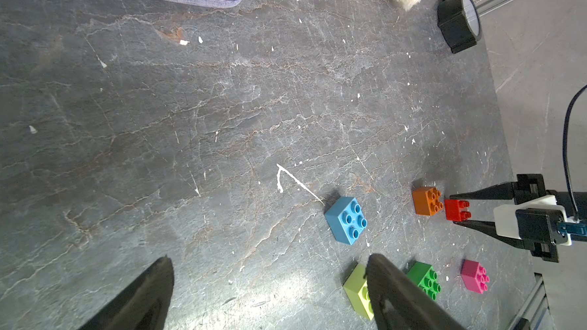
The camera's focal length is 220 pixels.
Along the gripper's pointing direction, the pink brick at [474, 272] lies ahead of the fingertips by 167 millimeters.
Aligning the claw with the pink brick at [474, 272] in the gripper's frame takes 327 millimeters right and 242 millimeters down.
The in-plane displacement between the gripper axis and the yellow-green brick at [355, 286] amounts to 85 millimeters right and 130 millimeters down.
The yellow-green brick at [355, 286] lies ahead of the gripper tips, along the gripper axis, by 75 millimeters.
